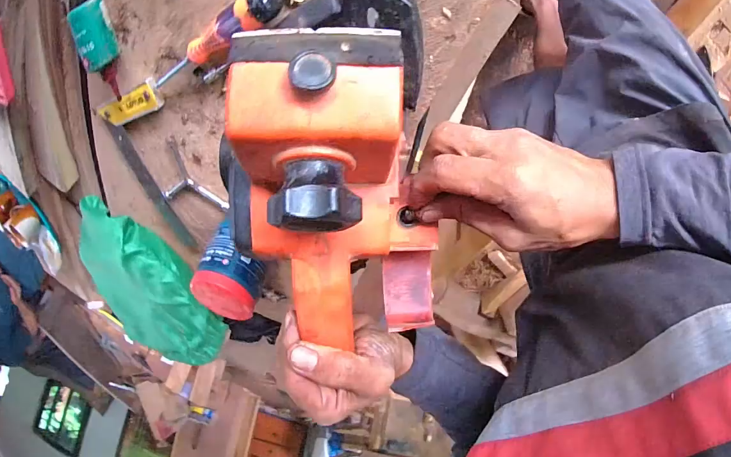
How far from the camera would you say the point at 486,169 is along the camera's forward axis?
214 mm

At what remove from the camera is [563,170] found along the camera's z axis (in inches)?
8.21

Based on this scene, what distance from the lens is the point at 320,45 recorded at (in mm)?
154

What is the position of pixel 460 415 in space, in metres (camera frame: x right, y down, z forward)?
(0.087, 0.192, 0.360)

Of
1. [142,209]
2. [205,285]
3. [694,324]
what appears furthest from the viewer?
[142,209]

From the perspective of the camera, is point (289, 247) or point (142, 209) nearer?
point (289, 247)

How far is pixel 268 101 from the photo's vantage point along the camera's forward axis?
0.154m

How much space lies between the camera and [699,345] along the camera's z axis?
14.7 centimetres

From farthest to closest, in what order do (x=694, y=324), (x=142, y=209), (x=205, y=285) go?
(x=142, y=209), (x=205, y=285), (x=694, y=324)

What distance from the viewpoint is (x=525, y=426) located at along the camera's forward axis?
239mm

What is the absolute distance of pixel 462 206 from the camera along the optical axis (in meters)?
0.246

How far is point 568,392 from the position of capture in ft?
0.756

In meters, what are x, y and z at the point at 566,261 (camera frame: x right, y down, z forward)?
(0.166, 0.030, 0.298)

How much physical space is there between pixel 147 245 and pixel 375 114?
0.577 m

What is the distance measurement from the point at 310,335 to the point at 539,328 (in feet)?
0.690

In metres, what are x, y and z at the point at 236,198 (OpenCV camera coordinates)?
(-0.073, -0.015, 0.211)

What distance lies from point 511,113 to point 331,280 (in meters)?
0.535

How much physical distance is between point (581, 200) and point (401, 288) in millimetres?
131

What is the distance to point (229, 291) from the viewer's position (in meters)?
0.475

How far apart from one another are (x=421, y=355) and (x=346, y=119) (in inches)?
9.22

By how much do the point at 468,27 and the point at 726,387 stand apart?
303 mm
